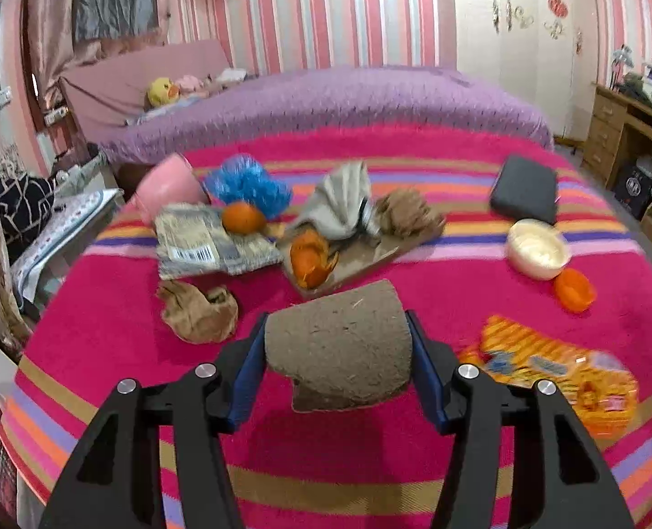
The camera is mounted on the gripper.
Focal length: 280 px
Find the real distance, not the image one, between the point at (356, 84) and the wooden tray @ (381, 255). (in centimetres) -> 113.3 cm.
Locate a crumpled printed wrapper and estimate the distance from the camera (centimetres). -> (209, 246), 20.5 cm
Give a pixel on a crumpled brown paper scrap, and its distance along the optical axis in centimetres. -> (200, 314), 16.1 cm
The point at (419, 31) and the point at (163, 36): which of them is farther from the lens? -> The point at (419, 31).
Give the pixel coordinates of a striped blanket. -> (336, 459)
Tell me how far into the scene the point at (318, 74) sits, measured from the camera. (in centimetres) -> 158.6 cm.
